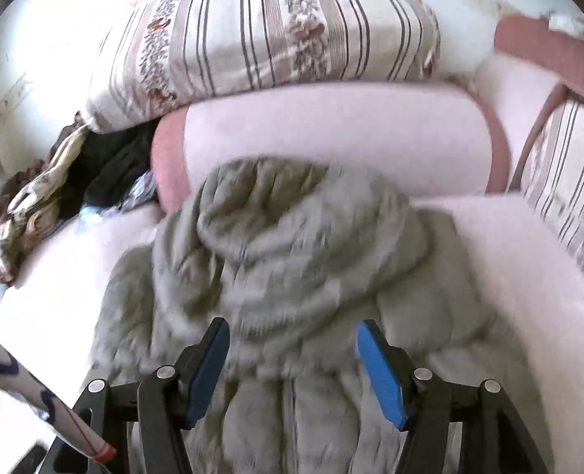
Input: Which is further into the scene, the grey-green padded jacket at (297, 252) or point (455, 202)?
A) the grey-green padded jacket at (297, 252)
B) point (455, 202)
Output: B)
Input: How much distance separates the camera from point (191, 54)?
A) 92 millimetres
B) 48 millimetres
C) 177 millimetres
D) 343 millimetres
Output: D)
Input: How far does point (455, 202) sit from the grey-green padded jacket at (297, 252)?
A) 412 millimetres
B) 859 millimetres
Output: A)
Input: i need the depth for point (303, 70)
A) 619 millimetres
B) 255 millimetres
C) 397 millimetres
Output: C)
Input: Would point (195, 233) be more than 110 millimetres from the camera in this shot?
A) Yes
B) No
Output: A)
